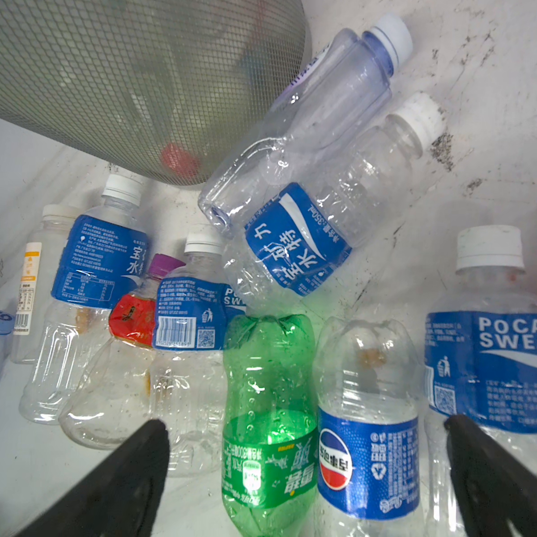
Q: How far away along the pointing direction is the green plastic bottle located at 269,395 from the gripper fingertips, in m? Roughly is fine.
A: 0.07 metres.
Q: What forward distance along the tool axis separates the fingertips from the blue Pepsi label located at 367,442, in m? Roughly is fine.
A: 0.03 metres.
Q: How far do I shift left or right to line up with the green plastic bottle located at 269,395, in m? Roughly is fine.
A: 0.02 metres to the left.
Q: Is the blue Pepsi label located at 367,442 to your left, gripper-wise? (yes/no)
A: No.
Q: I'm the arm. In my wrist camera, how far is the blue Pepsi label located at 367,442 above or below where I'm pointing, in m? Roughly is fine.
A: 0.06 metres down.
